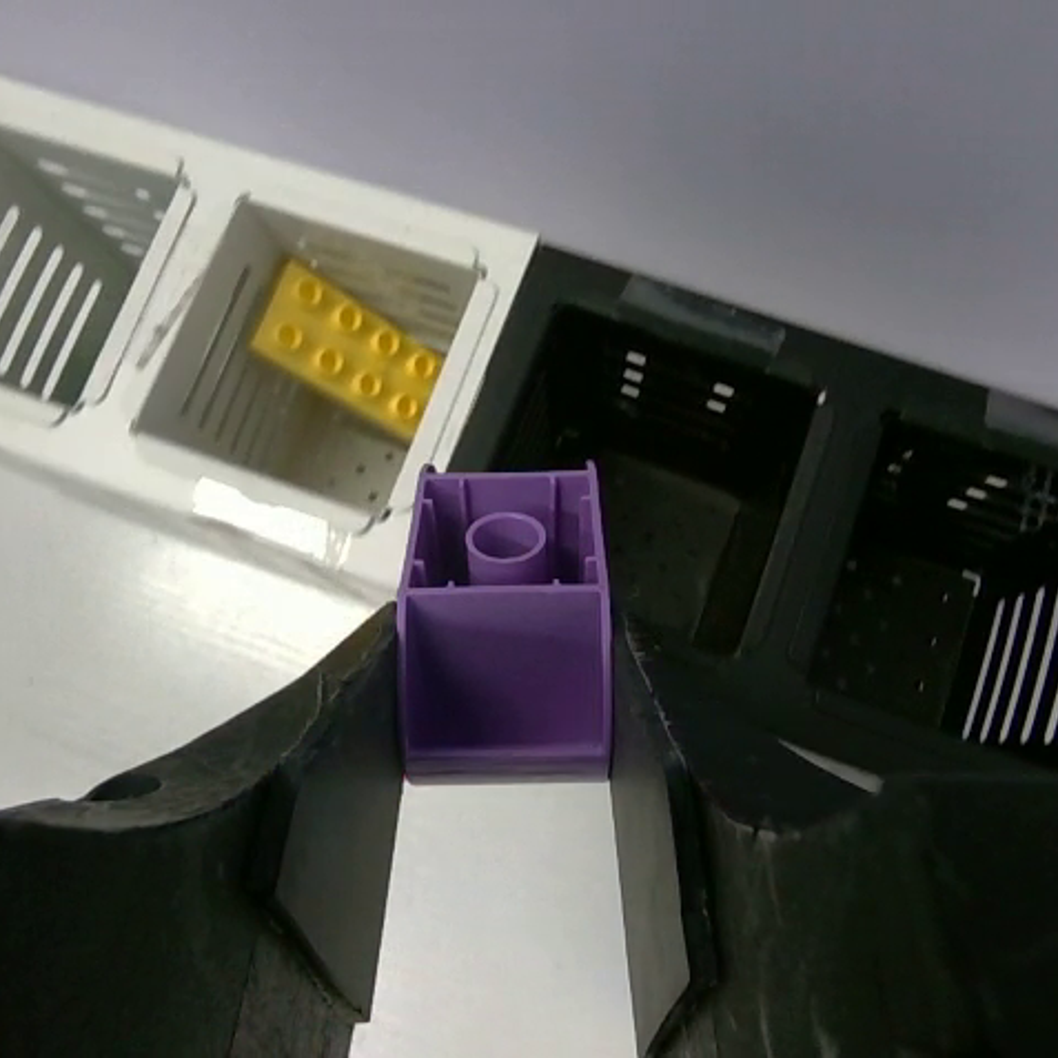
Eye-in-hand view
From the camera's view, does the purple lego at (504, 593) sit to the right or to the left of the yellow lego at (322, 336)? Right
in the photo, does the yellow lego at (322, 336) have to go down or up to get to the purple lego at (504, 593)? Down
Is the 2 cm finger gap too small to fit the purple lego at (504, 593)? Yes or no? Yes
